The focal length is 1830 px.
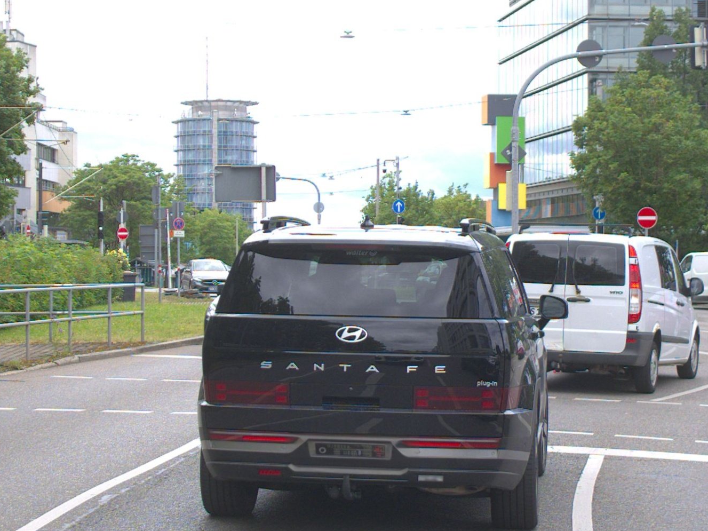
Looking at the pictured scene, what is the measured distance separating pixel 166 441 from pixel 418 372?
20.0ft

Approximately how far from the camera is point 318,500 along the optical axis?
9.68 meters

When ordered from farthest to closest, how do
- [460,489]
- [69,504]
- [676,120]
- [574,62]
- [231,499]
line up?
[676,120], [574,62], [69,504], [231,499], [460,489]

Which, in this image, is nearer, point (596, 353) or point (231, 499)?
point (231, 499)

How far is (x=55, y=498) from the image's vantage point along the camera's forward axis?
11468mm

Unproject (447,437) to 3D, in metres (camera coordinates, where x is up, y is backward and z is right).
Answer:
(-0.85, -9.07, 0.46)

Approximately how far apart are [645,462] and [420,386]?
5.76 m

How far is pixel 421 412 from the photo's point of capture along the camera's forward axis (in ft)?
29.7

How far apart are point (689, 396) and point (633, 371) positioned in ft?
2.87

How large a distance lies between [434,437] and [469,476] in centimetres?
32

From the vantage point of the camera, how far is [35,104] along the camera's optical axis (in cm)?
7085

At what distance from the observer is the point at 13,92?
223ft

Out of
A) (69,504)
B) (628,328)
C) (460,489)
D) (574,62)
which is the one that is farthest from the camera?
(574,62)

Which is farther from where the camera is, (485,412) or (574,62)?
(574,62)

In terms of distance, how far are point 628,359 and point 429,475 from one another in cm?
1215

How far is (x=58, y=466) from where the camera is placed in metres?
13.4

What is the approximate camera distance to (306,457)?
28.8 ft

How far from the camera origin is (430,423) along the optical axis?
9.18 metres

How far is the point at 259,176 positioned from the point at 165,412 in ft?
90.0

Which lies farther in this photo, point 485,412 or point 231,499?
point 231,499

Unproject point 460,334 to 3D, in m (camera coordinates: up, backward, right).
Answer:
(-0.34, -9.08, 0.53)

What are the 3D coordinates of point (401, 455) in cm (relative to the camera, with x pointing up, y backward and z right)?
(-94, -913, 24)

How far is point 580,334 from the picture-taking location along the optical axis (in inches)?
831
